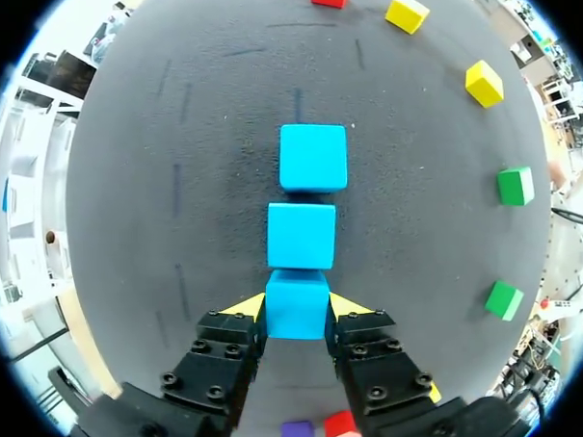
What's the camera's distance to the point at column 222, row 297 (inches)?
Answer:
That's 4.9 inches.
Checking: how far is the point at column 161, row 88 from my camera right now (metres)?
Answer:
Maybe 0.120 metres.
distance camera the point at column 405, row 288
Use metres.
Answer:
It's about 0.118 metres away.
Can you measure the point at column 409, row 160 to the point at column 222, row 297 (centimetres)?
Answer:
That's roughly 15.6 centimetres.
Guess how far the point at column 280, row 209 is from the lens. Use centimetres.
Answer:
I'd say 9.0 centimetres.
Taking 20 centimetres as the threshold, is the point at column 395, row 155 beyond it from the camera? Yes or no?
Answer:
no
